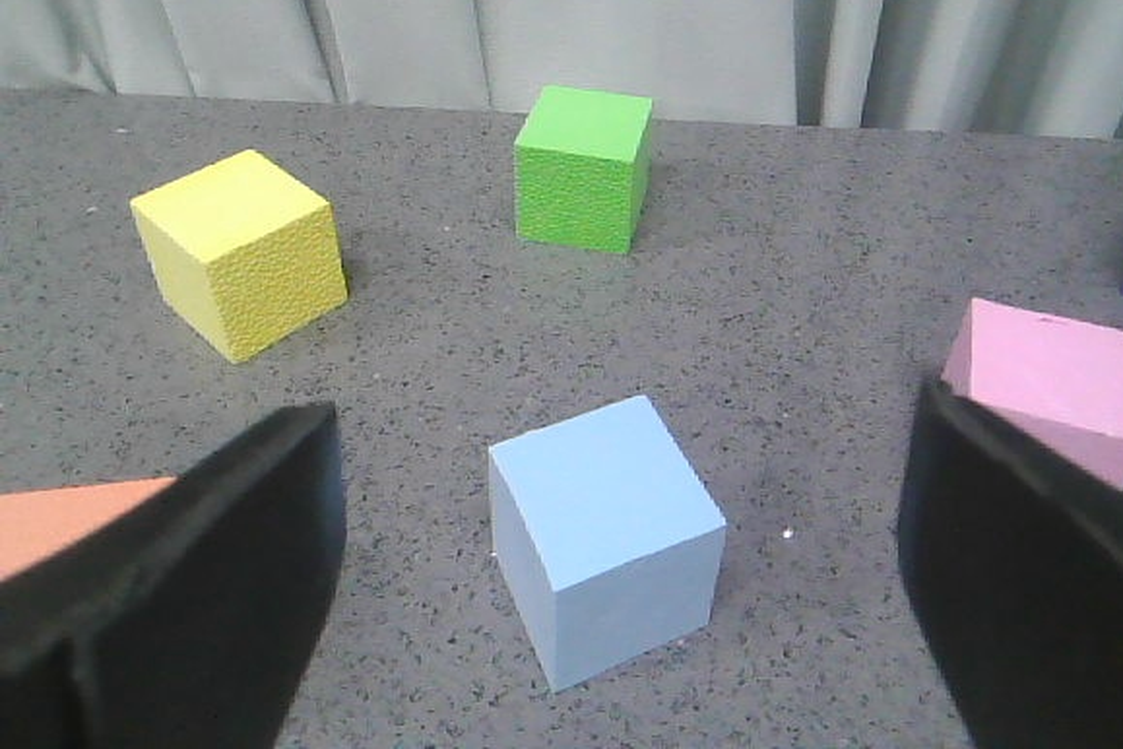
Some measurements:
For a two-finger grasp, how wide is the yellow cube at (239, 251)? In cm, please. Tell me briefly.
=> The yellow cube at (239, 251) is approximately 8.8cm in width.
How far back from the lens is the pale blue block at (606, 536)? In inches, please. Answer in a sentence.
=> The camera is separated from the pale blue block at (606, 536) by 11.6in.
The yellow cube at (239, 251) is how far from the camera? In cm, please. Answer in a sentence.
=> Relative to the camera, the yellow cube at (239, 251) sits at a depth of 39.7cm.
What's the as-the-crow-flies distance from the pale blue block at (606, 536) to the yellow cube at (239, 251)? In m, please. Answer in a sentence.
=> The vector from the pale blue block at (606, 536) to the yellow cube at (239, 251) has a length of 0.204m.
